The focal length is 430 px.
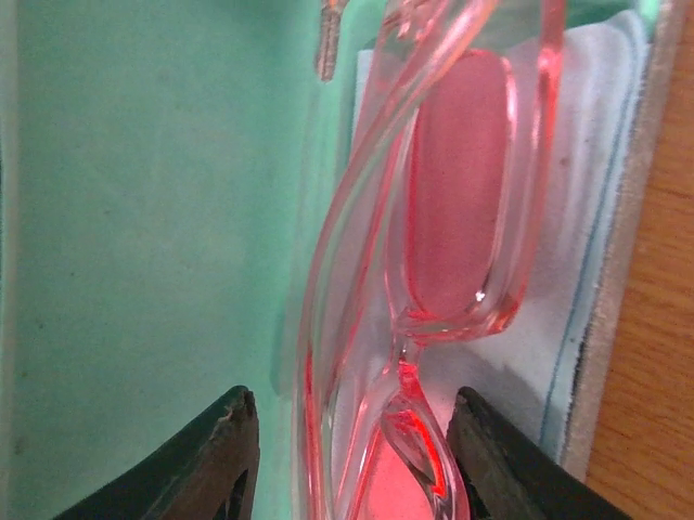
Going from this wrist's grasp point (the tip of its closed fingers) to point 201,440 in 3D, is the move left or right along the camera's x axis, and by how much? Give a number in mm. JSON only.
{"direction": "left", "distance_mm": 25}

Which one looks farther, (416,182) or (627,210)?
(416,182)

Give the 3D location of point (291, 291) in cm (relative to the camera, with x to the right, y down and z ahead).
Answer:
(-1.7, 1.1, 13.3)

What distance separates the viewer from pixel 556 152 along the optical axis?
0.08m

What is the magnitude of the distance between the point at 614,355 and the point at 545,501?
0.127 ft

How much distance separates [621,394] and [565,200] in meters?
0.04

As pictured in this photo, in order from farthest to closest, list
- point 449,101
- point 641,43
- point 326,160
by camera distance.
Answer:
point 326,160 → point 449,101 → point 641,43

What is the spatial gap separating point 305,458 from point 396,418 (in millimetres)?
38

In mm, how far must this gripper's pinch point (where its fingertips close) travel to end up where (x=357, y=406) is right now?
19

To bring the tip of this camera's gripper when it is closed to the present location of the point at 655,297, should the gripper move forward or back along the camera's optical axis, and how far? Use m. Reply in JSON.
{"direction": "back", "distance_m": 0.021}

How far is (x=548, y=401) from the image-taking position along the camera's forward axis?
0.282 feet

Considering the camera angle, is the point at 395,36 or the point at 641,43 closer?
the point at 641,43

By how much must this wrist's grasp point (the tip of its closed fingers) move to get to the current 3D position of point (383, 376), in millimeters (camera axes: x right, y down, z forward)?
(8, -2, 13)

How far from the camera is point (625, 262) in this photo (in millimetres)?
77

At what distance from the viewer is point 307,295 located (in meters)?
0.13

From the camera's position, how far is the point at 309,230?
0.417 feet

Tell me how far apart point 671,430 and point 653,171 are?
0.151ft

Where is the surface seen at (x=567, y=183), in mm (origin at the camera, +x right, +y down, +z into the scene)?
(42, -14, 81)

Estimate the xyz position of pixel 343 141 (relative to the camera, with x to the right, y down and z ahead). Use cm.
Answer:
(-0.1, -3.2, 11.6)

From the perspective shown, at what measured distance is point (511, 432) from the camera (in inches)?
2.71

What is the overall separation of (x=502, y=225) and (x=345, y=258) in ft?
0.14

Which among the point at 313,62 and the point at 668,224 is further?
the point at 313,62

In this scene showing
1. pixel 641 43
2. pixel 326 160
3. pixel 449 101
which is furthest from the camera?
pixel 326 160

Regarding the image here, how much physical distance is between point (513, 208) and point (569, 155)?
14mm

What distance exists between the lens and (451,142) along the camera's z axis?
9.6 cm

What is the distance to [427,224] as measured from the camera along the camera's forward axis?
101 mm

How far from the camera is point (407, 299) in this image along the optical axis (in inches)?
4.11
